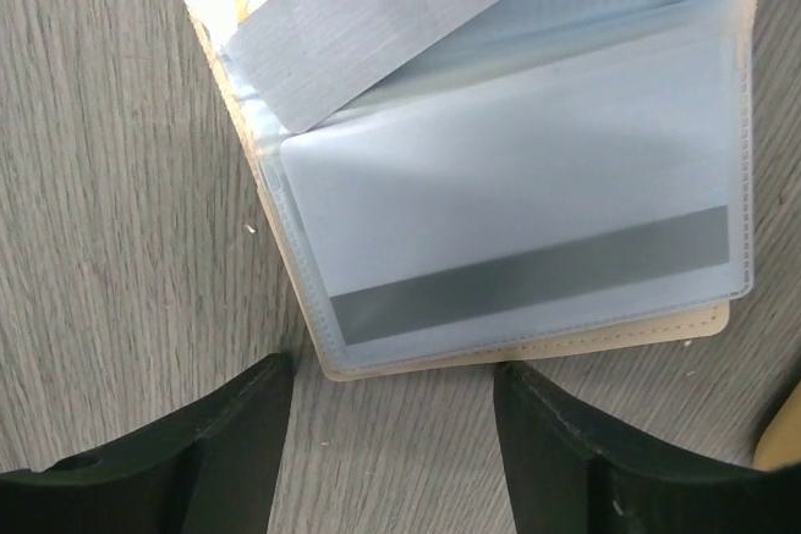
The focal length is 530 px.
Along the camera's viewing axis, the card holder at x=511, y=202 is eleven centimetres out.
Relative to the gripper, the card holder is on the right.
